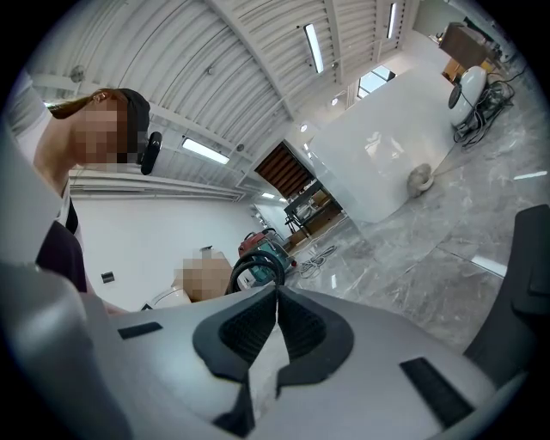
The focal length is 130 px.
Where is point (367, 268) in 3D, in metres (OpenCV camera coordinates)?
(0.266, 0.133, 0.337)

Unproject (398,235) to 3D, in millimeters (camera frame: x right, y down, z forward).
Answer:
(395, 36, 342)

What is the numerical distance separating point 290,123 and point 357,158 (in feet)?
11.99

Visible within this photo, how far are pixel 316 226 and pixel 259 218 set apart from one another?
278.3 centimetres

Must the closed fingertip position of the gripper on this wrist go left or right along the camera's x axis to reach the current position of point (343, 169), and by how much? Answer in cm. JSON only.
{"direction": "right", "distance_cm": 33.7}

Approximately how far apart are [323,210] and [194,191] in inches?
124.80

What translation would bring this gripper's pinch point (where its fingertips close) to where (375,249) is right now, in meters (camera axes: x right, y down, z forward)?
(0.346, 0.036, 0.284)

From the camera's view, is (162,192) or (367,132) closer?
(367,132)

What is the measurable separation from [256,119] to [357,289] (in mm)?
3637

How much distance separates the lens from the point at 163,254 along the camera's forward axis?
176.4 cm

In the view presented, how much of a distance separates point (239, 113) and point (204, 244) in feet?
9.57

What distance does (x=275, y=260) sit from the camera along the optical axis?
2.460ft

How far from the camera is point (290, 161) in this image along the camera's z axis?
435.3 cm

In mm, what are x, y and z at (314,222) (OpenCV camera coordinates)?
(874, -51, 3171)

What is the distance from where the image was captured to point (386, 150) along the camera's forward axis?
0.49 m

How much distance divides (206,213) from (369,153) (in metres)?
3.52

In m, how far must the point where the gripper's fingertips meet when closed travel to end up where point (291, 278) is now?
0.78

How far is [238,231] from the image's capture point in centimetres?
374.3

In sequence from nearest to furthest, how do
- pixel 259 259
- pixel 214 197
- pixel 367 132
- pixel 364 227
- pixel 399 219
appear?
1. pixel 399 219
2. pixel 367 132
3. pixel 364 227
4. pixel 259 259
5. pixel 214 197

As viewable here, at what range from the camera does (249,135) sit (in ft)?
9.27

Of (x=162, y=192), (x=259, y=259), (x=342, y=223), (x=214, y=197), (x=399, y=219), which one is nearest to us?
(x=399, y=219)

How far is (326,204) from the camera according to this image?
9.208 feet

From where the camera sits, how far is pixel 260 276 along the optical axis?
95.0 centimetres

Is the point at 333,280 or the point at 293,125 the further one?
the point at 293,125

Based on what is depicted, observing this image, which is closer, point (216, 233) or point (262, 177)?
point (216, 233)

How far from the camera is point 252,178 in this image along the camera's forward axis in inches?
173.59

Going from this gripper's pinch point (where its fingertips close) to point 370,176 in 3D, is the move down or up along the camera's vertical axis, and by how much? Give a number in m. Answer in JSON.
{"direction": "up", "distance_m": 0.283}
